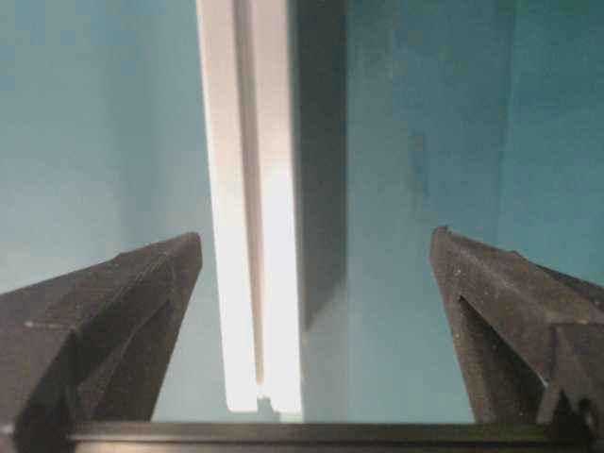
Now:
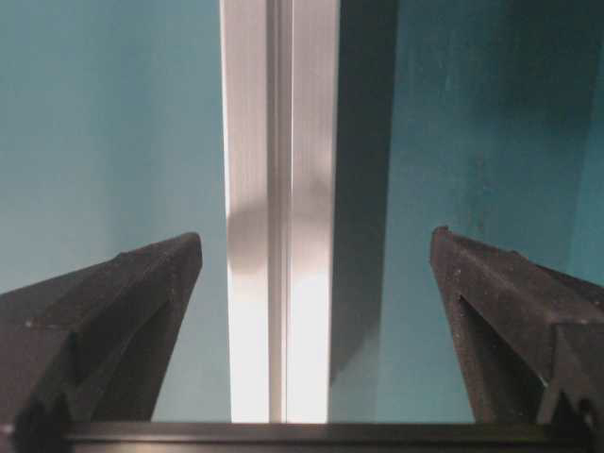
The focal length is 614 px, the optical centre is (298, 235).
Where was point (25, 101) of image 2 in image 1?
[46, 98]
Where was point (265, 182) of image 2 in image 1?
[237, 155]
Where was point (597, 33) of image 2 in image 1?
[512, 26]
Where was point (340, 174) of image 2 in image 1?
[306, 150]
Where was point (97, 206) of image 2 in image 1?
[107, 183]
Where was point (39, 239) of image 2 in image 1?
[60, 213]
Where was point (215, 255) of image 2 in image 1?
[206, 221]
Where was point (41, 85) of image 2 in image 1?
[57, 85]
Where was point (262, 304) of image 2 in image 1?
[240, 251]
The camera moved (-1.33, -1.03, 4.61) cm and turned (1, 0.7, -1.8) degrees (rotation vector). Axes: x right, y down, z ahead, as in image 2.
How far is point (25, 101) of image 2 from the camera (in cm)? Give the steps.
Match in image 1: (46, 98)
Lens distortion: small
Without the rotation = (46, 98) rotated by (-1, -0.7, 1.8) degrees = (42, 101)
Disparity in x = 42 - 25 = 17 px
Pixels from centre = 42 - 298 = -256 px
Depth = (focal length * move right - pixels from centre * move ahead) / disparity = (614 * (-1.33) - (-256) * 4.61) / 17 = (-816.62 - (-1180.16)) / 17 = 363.54 / 17 = 21.4 cm
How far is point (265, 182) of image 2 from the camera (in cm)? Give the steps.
Match in image 1: (237, 155)
Lens distortion: small
Without the rotation = (237, 155) rotated by (-1, -0.7, 1.8) degrees = (232, 164)
Disparity in x = 232 - 265 = -33 px
Pixels from centre = 232 - 298 = -66 px
Depth = (focal length * move right - pixels from centre * move ahead) / disparity = (614 * (-1.33) - (-66) * 4.61) / (-33) = (-816.62 - (-304.26)) / (-33) = -512.36 / (-33) = 15.5 cm
